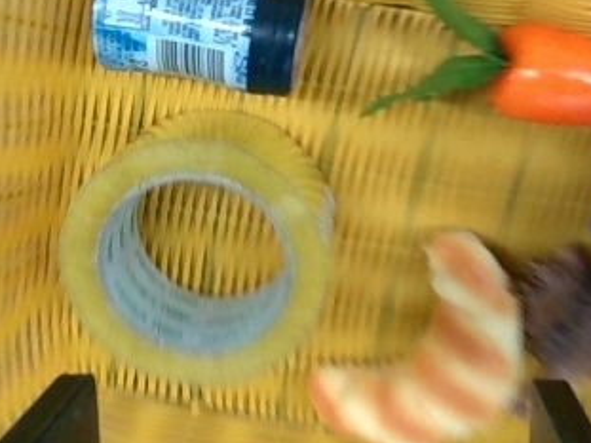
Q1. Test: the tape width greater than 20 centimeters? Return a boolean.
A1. False

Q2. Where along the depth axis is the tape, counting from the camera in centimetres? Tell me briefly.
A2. Close to 32.7 centimeters.

